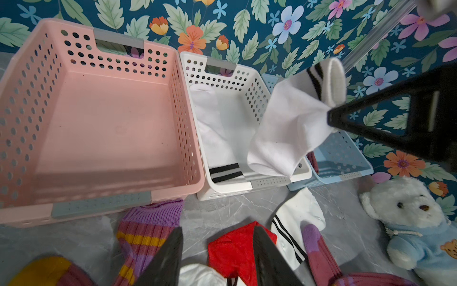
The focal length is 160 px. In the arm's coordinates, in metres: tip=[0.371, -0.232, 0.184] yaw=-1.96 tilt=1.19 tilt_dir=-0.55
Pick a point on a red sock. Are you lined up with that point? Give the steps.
Red sock: at (235, 249)
Where the gripper would land if lowered straight down: (174, 263)
Error right in the picture: about 0.084 m
Error up in the picture: about 0.017 m
Picture right, in the arm's axes = (cos(yaw), sin(yaw)) = (cos(-1.96), sin(-1.96)) = (-0.379, -0.925)
Picture up, in the arm's axes = (-sin(yaw), cos(yaw)) = (0.925, -0.379)
Move = error right * picture right + error up * picture up = 0.084 * (-0.379, -0.925) + 0.017 * (0.925, -0.379) = (-0.016, -0.084) m
Target = tip + move = (0.371, -0.232) + (-0.016, -0.084) = (0.355, -0.316) m
Distance to move = sqrt((-0.016)^2 + (-0.084)^2) = 0.086 m
Lined up (within 0.02 m)? 0.086 >= 0.02, so no
